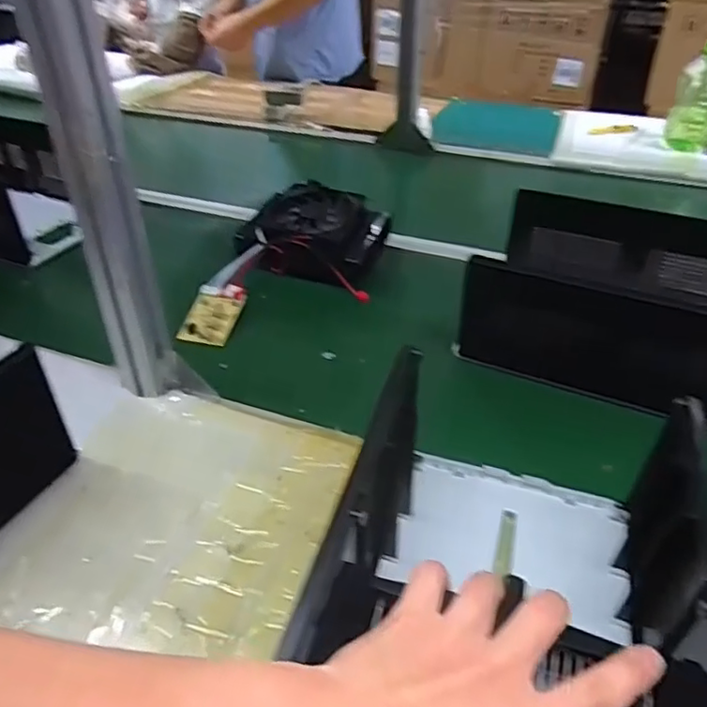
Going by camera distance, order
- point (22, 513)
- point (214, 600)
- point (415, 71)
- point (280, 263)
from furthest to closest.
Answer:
point (415, 71) → point (280, 263) → point (22, 513) → point (214, 600)

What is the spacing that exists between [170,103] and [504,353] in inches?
47.63

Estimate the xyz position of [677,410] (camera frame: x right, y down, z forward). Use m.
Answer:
(0.226, 0.039, 0.425)

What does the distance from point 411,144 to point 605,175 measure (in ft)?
1.262

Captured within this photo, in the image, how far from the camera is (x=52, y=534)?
50.4 cm

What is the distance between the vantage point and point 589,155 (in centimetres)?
119.7

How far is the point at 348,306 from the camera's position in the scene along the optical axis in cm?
79.9

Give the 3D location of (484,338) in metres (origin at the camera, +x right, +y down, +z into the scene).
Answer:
(0.148, -0.016, 0.693)

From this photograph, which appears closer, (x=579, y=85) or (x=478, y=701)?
(x=478, y=701)

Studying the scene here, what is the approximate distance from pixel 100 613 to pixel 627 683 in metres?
0.360

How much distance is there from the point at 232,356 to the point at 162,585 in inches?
11.86

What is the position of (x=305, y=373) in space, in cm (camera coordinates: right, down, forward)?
(-5.5, 2.3, 69.8)

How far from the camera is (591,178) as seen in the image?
1192mm

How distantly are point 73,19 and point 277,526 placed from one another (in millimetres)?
409

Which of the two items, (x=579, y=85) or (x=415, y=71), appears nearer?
(x=415, y=71)

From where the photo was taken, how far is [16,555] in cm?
48.9

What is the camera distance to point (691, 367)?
62.9 centimetres

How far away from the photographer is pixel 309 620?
30.4cm

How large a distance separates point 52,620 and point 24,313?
44.3cm

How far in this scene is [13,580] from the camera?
471 millimetres

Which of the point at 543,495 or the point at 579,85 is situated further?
the point at 579,85

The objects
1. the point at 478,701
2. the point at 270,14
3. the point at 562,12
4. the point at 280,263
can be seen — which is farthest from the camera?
the point at 562,12

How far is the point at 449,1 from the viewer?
2296mm
